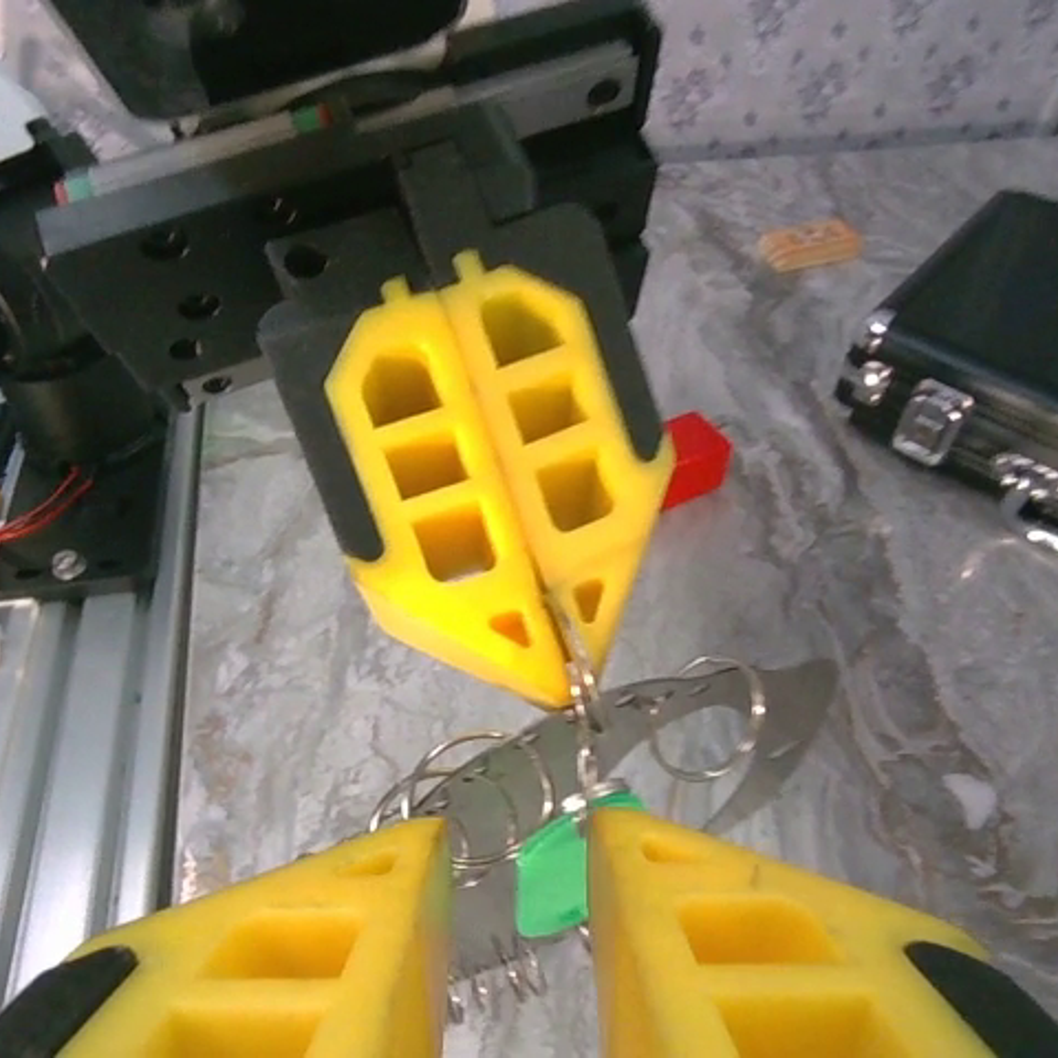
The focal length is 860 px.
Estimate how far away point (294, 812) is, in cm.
31.5
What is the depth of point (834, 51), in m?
0.679
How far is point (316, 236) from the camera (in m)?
0.130
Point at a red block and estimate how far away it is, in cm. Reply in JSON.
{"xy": [702, 450], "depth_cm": 40.5}
